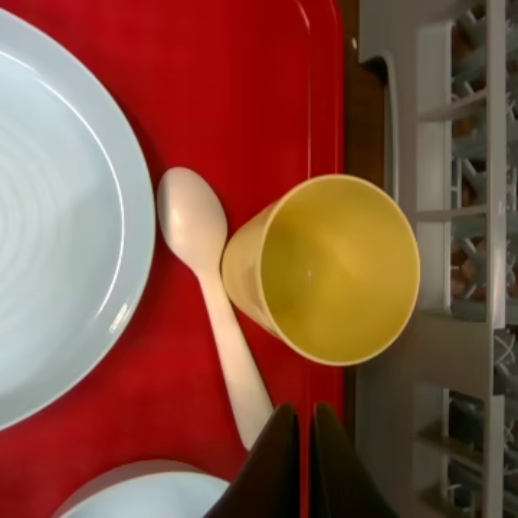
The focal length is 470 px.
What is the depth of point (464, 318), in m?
0.22
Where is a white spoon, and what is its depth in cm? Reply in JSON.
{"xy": [190, 213], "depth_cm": 23.4}
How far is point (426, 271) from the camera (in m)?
0.24
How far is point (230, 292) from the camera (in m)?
0.23
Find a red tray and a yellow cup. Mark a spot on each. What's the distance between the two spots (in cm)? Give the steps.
Red tray: pixel (219, 69), depth ≈ 25.3 cm
Yellow cup: pixel (323, 256), depth ≈ 25.4 cm
Gap across the image ≈ 11.6 cm
Depth gap = 25.4 − 25.3 = 0.1 cm
Straight-line distance = √(gap across the image² + depth gap²) = √(11.6² + 0.1²) = 11.6 cm
